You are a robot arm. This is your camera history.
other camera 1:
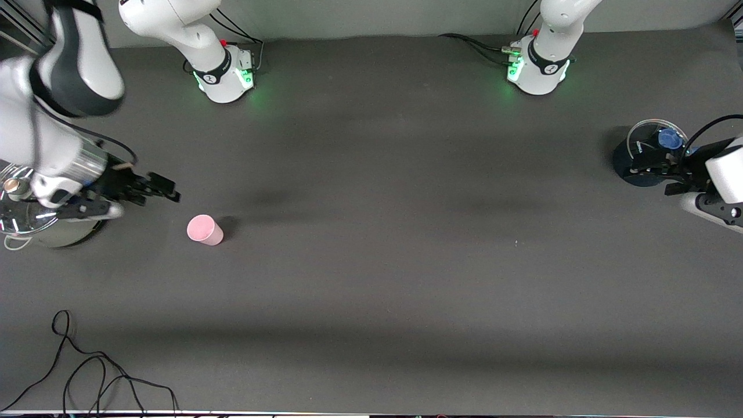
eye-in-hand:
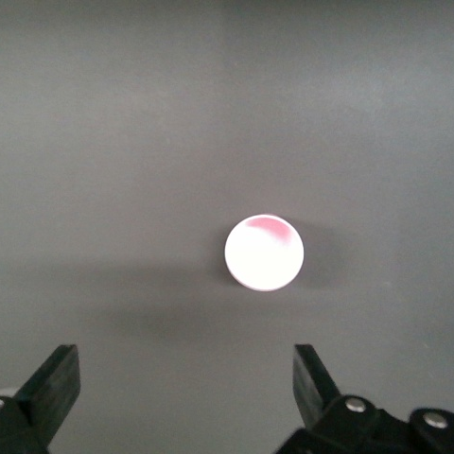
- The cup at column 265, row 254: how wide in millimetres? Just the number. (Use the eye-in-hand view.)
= 81
